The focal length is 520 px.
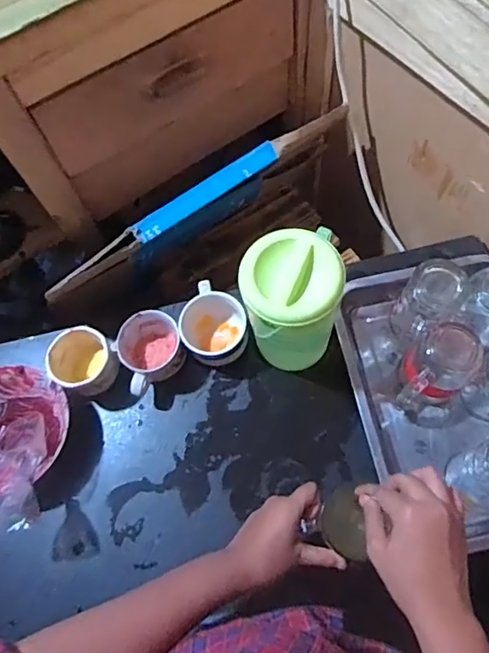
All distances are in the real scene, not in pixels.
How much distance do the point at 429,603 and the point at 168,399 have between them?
16.19 inches

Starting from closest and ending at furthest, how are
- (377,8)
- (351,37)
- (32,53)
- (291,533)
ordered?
1. (291,533)
2. (32,53)
3. (377,8)
4. (351,37)

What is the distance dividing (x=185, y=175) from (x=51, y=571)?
67.0 centimetres

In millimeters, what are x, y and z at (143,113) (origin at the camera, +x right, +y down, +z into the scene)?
(-153, -324, 783)

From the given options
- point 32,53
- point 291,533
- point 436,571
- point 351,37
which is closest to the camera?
point 436,571

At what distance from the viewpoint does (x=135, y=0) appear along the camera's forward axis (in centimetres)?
62.0

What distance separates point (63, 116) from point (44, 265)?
20.4cm

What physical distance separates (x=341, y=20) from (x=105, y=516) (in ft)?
2.435

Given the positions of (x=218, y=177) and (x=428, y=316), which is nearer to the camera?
(x=428, y=316)

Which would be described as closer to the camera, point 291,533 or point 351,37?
point 291,533

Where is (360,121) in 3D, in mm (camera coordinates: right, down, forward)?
(191, -338, 833)

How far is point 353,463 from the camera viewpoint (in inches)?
25.70

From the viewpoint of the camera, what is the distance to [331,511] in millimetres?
633

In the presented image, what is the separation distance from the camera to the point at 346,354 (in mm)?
664

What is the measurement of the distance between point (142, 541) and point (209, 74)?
67.0cm

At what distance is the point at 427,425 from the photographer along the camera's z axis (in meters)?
0.664

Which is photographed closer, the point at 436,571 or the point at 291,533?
the point at 436,571

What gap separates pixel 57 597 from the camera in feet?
2.140

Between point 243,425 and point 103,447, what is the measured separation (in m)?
0.186

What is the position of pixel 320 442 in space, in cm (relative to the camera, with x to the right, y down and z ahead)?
(9.7, 14.7, 66.8)

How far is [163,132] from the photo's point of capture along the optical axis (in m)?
0.839

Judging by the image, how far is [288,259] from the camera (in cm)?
53.8

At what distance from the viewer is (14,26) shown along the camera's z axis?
1.849 feet
